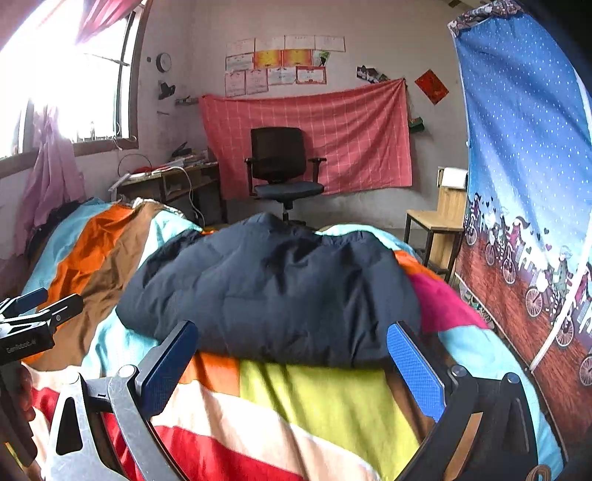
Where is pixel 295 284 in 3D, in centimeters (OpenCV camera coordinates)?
(0.2, 3.9, 29.4)

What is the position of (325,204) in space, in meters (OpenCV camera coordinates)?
(0.295, -0.462, 2.101)

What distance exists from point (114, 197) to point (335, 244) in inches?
45.22

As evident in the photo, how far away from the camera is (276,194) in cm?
150.3

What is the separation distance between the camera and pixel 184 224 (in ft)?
2.347

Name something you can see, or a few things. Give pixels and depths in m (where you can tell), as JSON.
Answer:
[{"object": "small wooden chair", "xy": [440, 218], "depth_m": 1.141}, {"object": "blue patterned curtain", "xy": [525, 185]}]

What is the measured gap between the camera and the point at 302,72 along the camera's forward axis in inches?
61.83

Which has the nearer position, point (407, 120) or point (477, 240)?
point (477, 240)

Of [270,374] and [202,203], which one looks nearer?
[270,374]

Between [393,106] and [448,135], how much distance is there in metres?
0.710

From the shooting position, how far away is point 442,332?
0.330 m

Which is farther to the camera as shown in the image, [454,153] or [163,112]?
[454,153]

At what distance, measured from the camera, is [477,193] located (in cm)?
80.5

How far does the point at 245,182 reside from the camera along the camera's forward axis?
193.6 cm

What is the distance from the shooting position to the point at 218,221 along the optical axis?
2196 mm

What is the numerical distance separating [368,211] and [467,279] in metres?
1.329

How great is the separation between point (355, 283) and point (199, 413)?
0.899ft

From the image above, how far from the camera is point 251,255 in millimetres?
321
